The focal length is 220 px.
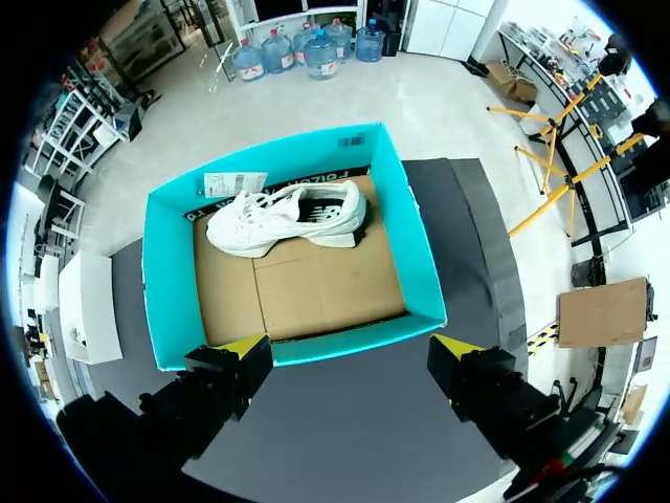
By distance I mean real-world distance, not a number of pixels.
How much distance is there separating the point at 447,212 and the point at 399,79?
6.236 ft

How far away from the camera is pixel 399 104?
4.655 ft

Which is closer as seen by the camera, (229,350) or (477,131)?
(229,350)

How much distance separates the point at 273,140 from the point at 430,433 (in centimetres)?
60.6

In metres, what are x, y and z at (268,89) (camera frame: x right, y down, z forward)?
(-0.735, -1.502, 1.436)

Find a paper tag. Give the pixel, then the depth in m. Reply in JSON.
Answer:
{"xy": [232, 186], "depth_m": 0.326}

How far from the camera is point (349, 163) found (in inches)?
14.29

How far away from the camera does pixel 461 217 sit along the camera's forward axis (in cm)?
41.7

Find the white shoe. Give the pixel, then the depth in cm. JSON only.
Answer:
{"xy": [284, 219], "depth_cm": 28.5}

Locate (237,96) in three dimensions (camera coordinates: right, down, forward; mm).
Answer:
(-1053, -1490, 1426)

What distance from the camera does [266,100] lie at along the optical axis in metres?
1.408

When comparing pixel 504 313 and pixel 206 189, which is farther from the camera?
pixel 504 313

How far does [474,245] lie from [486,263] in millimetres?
46

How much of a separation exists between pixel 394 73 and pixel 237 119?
147.8cm

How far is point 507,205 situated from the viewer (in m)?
1.278

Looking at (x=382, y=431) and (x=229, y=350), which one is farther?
(x=382, y=431)

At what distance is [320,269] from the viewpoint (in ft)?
1.254

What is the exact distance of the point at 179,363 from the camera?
0.242 m

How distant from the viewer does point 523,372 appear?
360mm

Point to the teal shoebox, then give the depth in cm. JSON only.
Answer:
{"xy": [169, 263], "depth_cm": 28.6}
